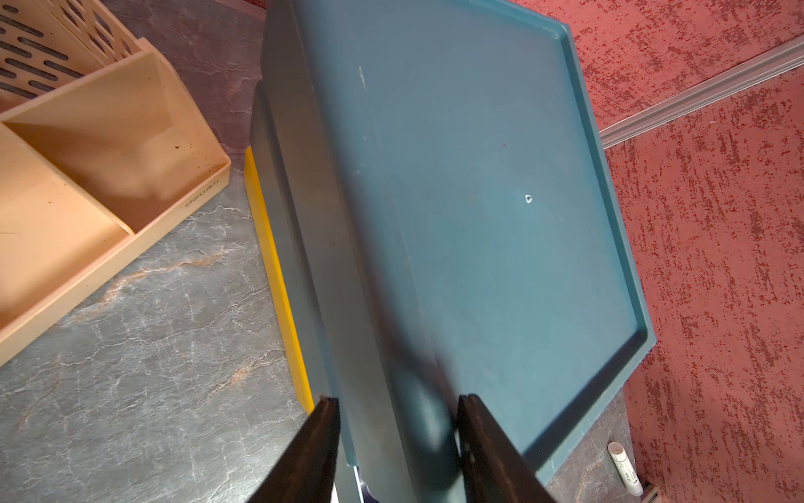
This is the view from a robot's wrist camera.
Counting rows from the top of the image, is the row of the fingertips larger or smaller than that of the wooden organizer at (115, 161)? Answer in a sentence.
The row number is larger for the fingertips.
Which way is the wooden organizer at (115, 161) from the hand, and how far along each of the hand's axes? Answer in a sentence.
It needs 22.5 centimetres to the left, 4.6 centimetres up and 16.7 centimetres forward.
